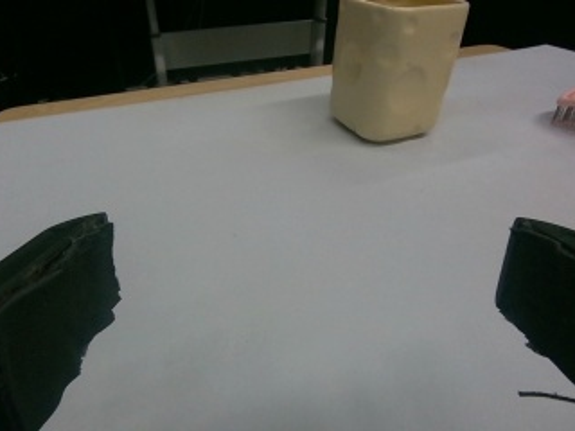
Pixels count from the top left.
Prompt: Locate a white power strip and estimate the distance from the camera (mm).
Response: No white power strip in view

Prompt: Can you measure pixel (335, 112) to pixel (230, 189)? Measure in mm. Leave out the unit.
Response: 148

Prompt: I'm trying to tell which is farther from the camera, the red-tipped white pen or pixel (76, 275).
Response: No red-tipped white pen visible

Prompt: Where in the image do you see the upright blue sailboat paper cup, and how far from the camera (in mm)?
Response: Not in frame

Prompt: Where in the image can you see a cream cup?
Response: (396, 69)

